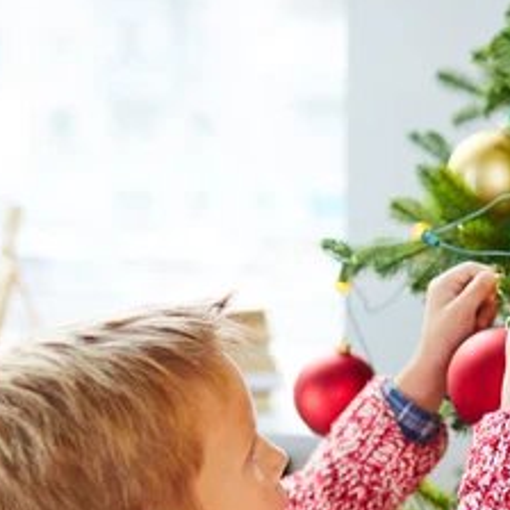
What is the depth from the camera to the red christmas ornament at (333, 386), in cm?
113.5
